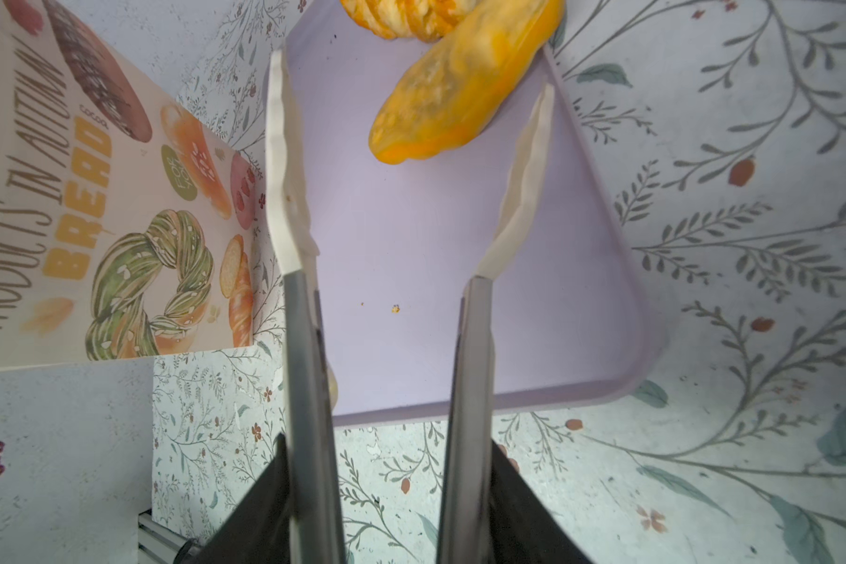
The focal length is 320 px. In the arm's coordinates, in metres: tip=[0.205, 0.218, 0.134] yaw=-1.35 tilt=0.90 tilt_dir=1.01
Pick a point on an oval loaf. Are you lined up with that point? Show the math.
Oval loaf: pixel (456, 93)
Where the gripper would land, going straight down: (388, 454)
Gap right in the image: about -0.015 m, after correcting for the viewing angle (in raw pixels, the point is right of the landing spot)
Gap up in the image: about 0.153 m
Image right, in the arm's axes = (cos(yaw), sin(yaw)) = (cos(-1.35), sin(-1.35)) = (0.219, -0.976)
Image up, in the arm's axes = (-sin(yaw), cos(yaw)) = (0.976, 0.219)
Move = gap right * image right + gap up * image up = -0.015 * (0.219, -0.976) + 0.153 * (0.976, 0.219) = (0.146, 0.048) m
Goal = tip + move = (0.205, 0.218) + (0.146, 0.048) = (0.351, 0.266) m
Distance to move = sqrt(0.146^2 + 0.048^2) = 0.154 m
Lined up (within 0.02 m)? 0.154 >= 0.02, so no
